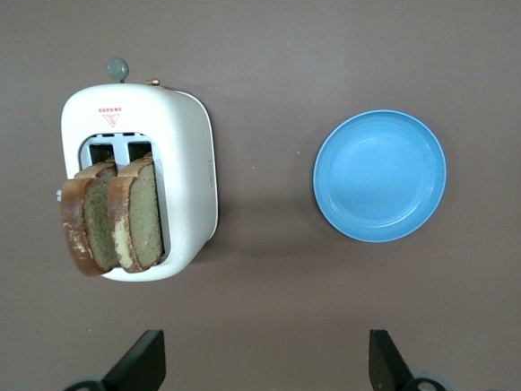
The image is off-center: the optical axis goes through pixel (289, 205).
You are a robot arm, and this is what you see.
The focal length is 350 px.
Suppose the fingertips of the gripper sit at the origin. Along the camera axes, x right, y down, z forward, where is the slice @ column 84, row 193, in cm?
-17.7, -7.3, 15.0
